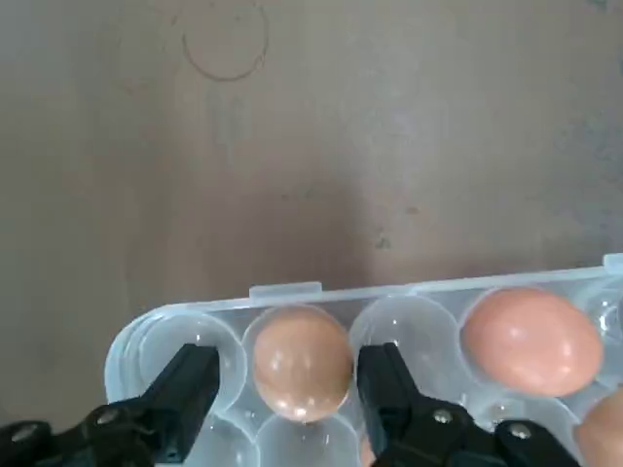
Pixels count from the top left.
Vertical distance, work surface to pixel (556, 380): 51 mm.
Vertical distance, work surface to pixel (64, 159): 0 mm.
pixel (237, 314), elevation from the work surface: 28 mm.
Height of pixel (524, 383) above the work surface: 47 mm.
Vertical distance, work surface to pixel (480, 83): 0 mm.
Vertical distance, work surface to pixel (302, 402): 62 mm.
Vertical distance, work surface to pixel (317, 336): 54 mm.
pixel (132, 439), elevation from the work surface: 107 mm.
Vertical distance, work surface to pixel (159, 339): 26 mm.
